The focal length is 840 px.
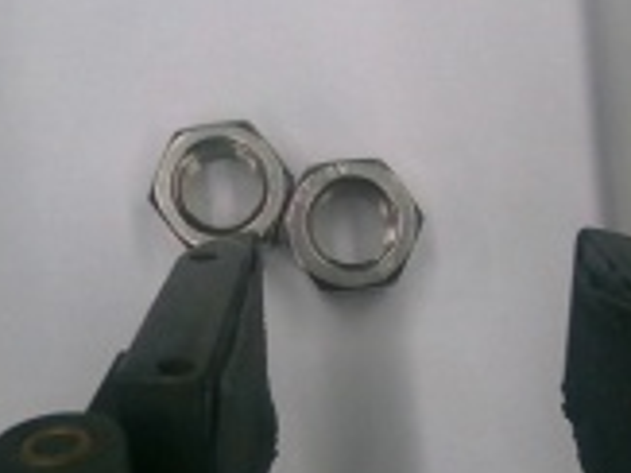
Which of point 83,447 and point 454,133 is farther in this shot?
point 454,133

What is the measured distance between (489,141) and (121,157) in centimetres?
6.4

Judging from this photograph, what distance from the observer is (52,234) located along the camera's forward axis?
147 millimetres

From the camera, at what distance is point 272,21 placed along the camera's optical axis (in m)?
0.149

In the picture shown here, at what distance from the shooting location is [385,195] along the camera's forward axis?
13.9 centimetres

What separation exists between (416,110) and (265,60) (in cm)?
2.8

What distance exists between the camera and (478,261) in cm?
14.7

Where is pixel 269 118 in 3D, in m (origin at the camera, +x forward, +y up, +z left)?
(0.148, 0.021, 0.008)

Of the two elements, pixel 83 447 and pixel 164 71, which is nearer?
pixel 83 447

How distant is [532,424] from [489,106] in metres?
0.056

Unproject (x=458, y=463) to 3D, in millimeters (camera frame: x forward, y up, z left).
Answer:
(144, -39, -25)

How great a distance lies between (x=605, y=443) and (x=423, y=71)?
0.263 feet

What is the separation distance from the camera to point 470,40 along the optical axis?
0.491 feet

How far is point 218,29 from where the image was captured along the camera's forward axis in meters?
0.149

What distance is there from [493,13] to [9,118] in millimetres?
87

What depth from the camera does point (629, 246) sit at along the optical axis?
3.76 inches

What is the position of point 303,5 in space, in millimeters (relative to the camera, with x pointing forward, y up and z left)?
(150, 41, 2)

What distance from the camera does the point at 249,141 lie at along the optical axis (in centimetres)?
13.7

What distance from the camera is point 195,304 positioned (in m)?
0.087

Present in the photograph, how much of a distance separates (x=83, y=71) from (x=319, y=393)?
6.9 cm
